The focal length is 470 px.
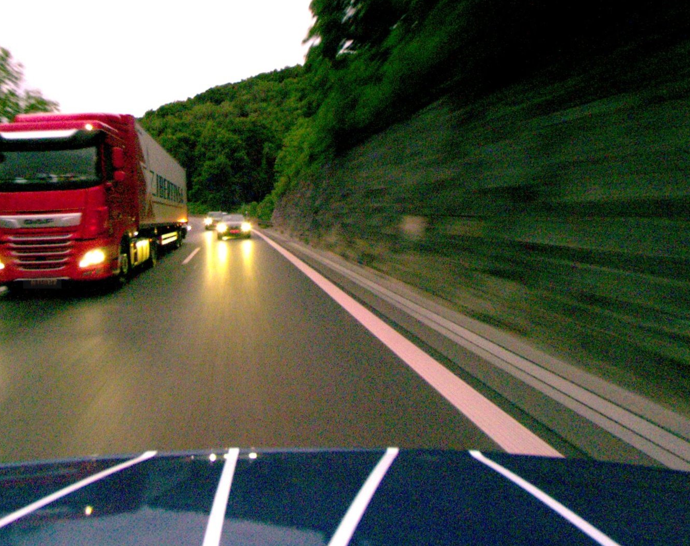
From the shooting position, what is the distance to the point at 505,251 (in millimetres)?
6644

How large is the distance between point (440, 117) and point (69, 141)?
7519 millimetres

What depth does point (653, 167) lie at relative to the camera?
4930mm

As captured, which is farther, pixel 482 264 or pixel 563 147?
pixel 482 264

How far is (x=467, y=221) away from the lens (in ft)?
25.6

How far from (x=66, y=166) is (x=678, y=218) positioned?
10118mm

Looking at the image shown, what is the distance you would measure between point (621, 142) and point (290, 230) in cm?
2261

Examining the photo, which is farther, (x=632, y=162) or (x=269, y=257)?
(x=269, y=257)

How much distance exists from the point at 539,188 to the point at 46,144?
7888mm

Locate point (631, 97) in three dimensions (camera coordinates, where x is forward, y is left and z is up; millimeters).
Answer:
(5372, -2792, 1805)

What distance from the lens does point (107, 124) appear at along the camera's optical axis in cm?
886

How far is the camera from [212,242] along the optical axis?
23.8 meters

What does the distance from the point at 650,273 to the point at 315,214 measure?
16967mm

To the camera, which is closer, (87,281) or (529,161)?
(529,161)

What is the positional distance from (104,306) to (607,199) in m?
7.50

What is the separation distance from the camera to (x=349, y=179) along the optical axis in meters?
16.7

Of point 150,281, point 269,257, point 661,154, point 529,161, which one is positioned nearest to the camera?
point 661,154

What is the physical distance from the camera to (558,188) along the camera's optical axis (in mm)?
6012

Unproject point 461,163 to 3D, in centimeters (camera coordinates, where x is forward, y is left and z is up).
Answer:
(863, -191, 192)

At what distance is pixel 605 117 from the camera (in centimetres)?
569

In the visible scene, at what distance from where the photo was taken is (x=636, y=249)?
15.7ft

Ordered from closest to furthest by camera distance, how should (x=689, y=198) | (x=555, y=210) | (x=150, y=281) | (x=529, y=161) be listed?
(x=689, y=198) < (x=555, y=210) < (x=529, y=161) < (x=150, y=281)

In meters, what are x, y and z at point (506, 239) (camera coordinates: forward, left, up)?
(6.66, -1.96, 0.47)
